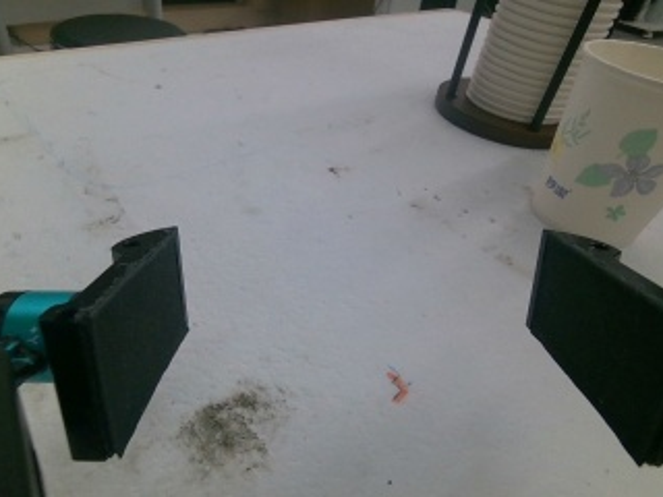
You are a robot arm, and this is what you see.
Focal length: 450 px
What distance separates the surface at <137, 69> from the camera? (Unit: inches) 13.1 in
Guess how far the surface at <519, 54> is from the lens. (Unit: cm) 29.0 cm
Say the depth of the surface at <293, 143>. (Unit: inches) 10.6 in
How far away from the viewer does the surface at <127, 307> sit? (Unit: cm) 7.3 cm
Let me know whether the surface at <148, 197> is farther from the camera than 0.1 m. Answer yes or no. Yes
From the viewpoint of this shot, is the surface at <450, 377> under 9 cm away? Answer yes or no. No
